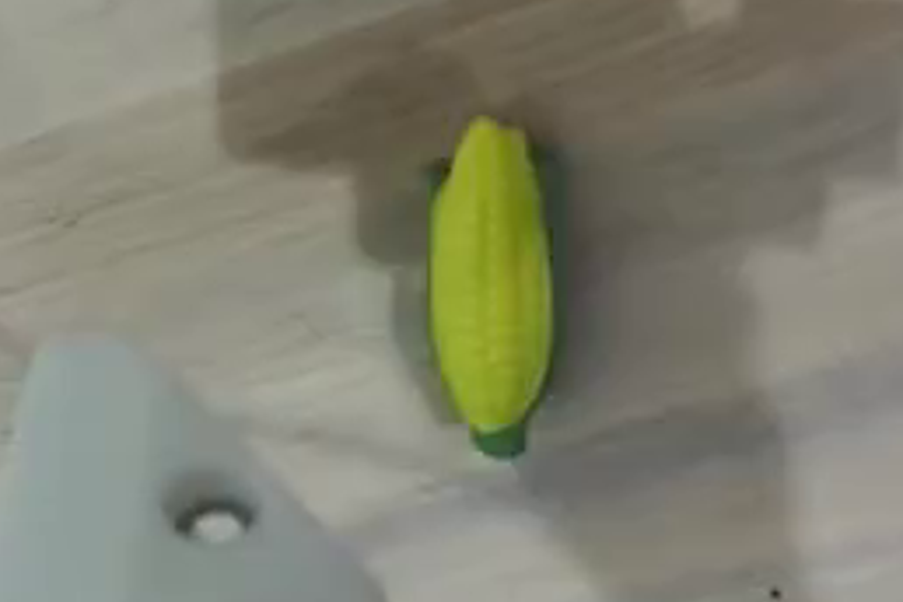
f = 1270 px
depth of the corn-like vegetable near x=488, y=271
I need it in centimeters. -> It's about 34 cm away.
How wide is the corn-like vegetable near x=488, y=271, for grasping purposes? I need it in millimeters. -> About 34 mm, judging by the image.
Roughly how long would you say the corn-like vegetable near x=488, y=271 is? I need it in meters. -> I make the corn-like vegetable near x=488, y=271 about 0.09 m.
